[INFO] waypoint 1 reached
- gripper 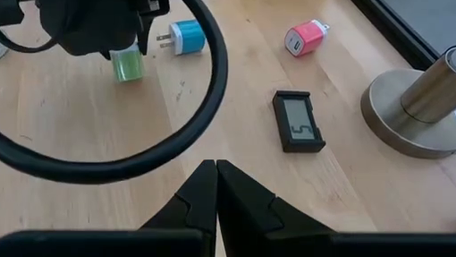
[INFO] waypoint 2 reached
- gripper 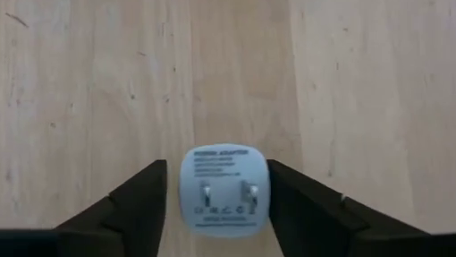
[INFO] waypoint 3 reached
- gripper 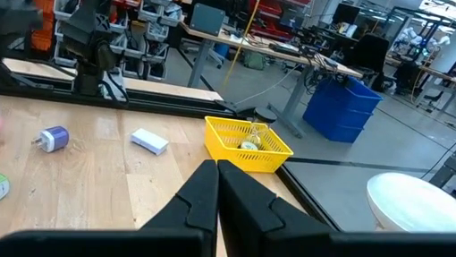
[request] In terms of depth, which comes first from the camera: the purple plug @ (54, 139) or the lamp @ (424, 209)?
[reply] The lamp is nearer the lens.
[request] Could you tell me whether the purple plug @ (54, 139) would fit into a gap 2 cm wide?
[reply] No
